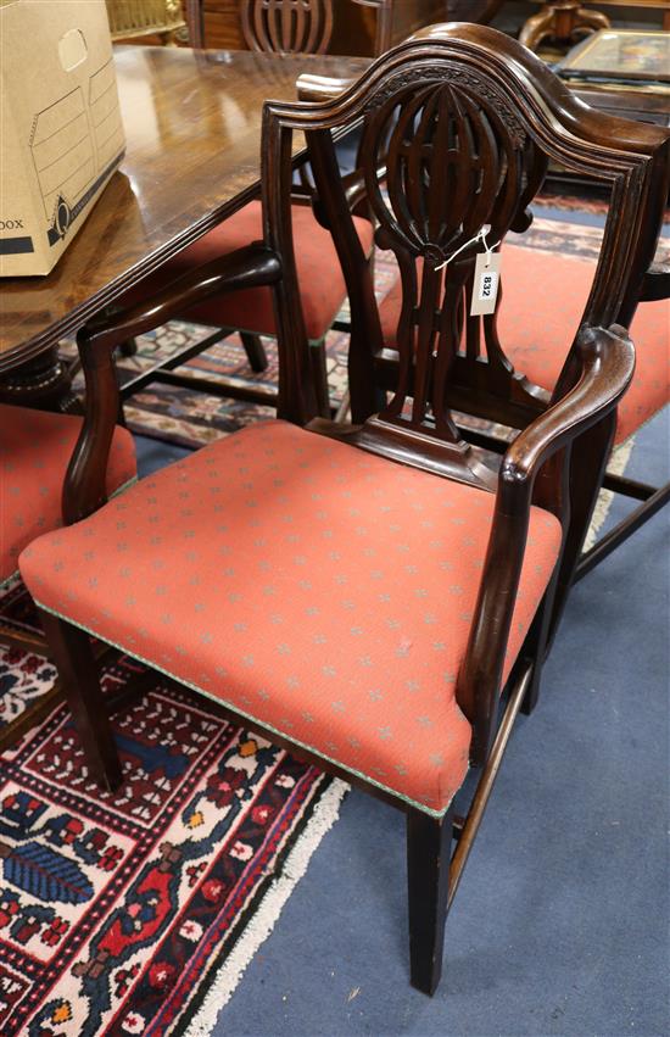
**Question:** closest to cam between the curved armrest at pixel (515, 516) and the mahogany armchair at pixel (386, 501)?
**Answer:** curved armrest

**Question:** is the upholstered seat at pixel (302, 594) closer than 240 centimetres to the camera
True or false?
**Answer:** True.

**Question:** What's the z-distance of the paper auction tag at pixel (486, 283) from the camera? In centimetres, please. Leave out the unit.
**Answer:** 126.1

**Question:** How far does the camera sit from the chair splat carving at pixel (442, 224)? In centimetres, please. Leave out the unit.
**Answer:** 125.1

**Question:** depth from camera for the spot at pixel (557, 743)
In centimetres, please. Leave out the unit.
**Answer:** 160.0

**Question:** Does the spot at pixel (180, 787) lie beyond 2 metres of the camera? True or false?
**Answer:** False.

